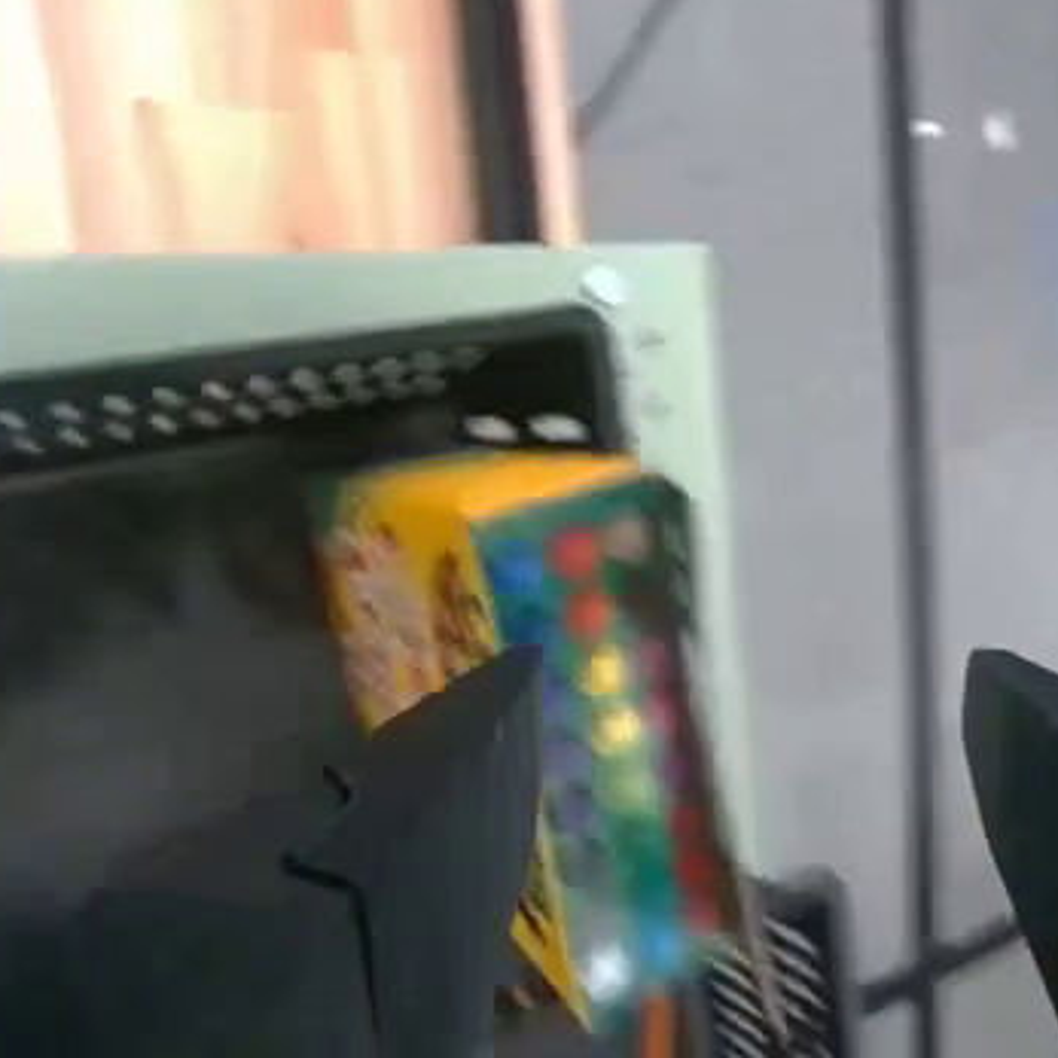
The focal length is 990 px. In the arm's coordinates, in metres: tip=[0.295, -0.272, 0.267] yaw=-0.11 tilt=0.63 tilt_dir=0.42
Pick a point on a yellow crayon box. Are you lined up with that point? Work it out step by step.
Yellow crayon box: pixel (593, 663)
Going straight down, the gripper lands at: (649, 642)
Offset right in the image ≈ -0.008 m
Offset up in the image ≈ -0.003 m
Image right, in the arm's axes = (cos(yaw), sin(yaw)) = (cos(-0.11), sin(-0.11)) = (0.994, -0.110)
Image up, in the arm's axes = (-sin(yaw), cos(yaw)) = (0.110, 0.994)
Move = offset right * image right + offset up * image up = -0.008 * (0.994, -0.110) + (-0.003) * (0.110, 0.994) = (-0.008, -0.002) m
Target = tip + move = (0.295, -0.272) + (-0.008, -0.002) = (0.287, -0.274) m
Distance to move = sqrt((-0.008)^2 + (-0.002)^2) = 0.008 m
Lined up (within 0.02 m)? 0.008 < 0.02, so yes
